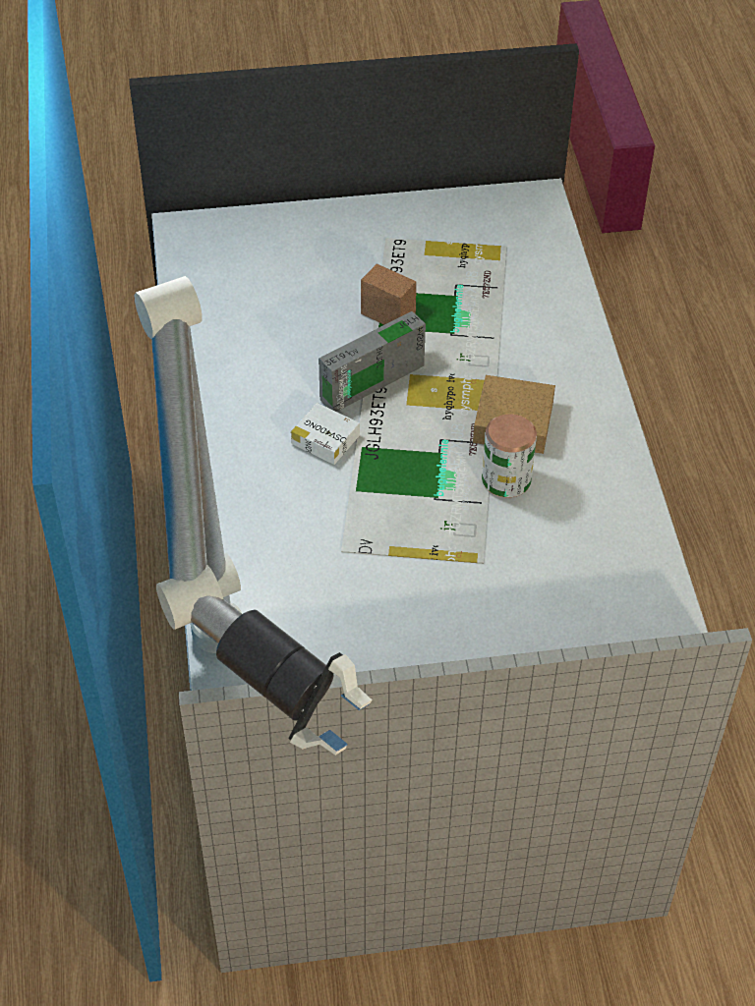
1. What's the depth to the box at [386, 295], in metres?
2.66 m
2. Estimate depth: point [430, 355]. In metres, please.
2.67 m
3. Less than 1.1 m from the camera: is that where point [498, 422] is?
no
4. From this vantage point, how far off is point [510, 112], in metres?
2.85 m
